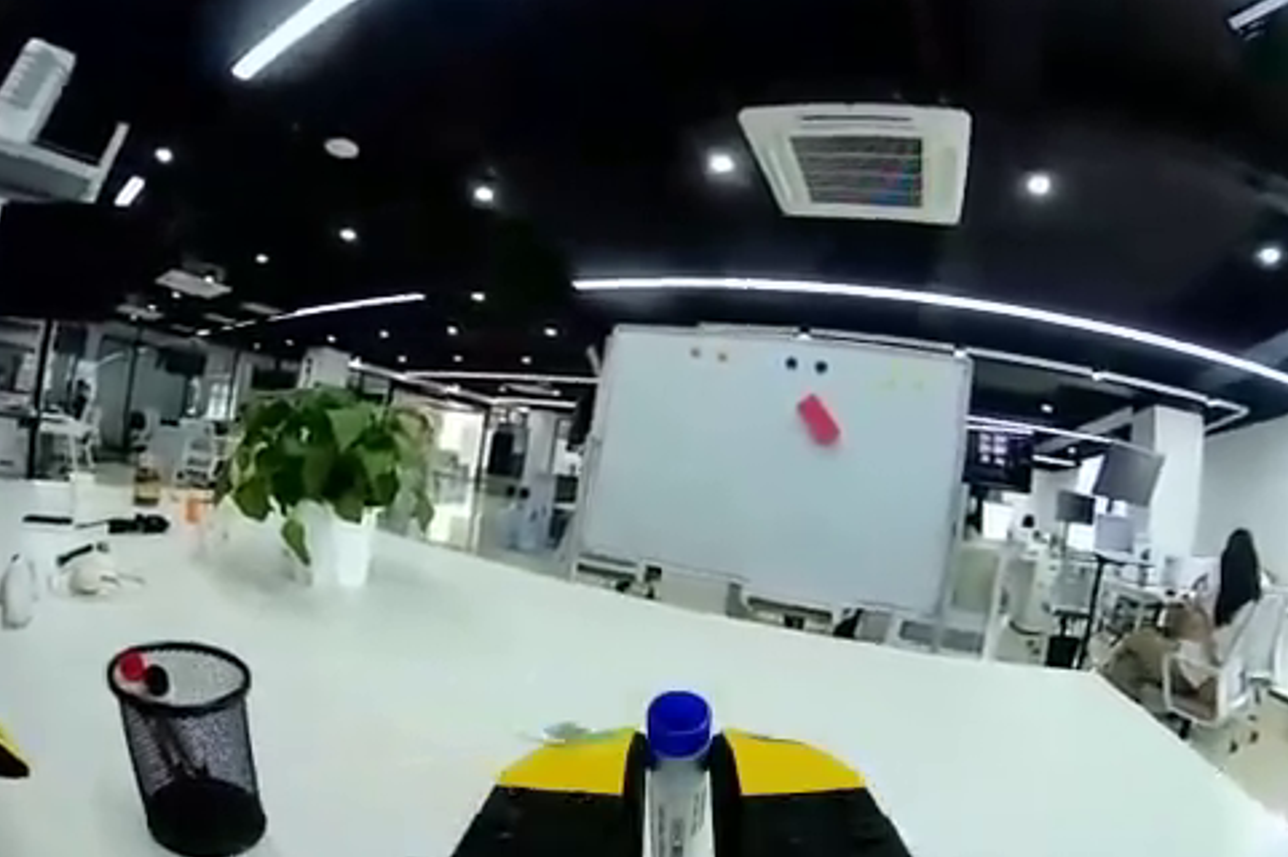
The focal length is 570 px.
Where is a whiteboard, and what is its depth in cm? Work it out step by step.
Location: (710, 478)
Endpoints: (756, 592), (793, 335)
Size in pixels = sqrt((793 - 756)**2 + (592 - 335)**2) = 260 px
True size ~ 61.5 cm
Distance from the camera = focal length * true size / size in pixels = 570 * 61.5 / 260 = 134.8 cm
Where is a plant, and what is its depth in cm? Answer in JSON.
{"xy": [330, 445], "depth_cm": 66.6}
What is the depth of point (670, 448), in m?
1.391
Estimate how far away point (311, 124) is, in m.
2.307
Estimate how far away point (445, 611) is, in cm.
77.4
